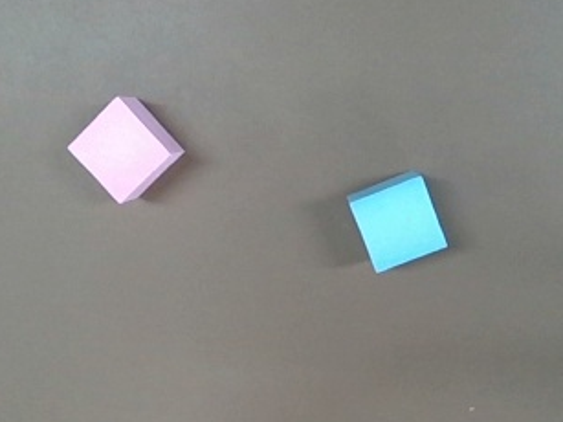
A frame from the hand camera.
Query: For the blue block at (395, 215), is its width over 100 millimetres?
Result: No
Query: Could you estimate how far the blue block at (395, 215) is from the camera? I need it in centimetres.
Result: That's 55.7 centimetres.
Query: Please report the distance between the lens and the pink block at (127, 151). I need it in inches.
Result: About 22.3 inches from the camera.
